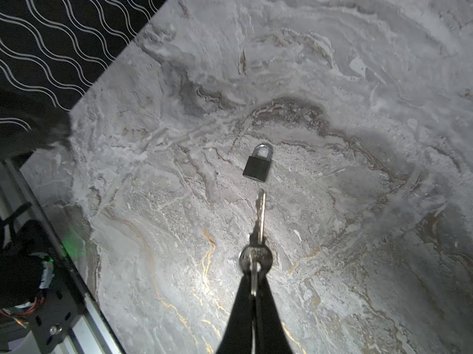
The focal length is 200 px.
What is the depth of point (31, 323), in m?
0.281
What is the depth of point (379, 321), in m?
0.201
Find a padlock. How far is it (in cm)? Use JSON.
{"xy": [256, 168], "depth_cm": 27.3}
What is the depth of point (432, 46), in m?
0.276
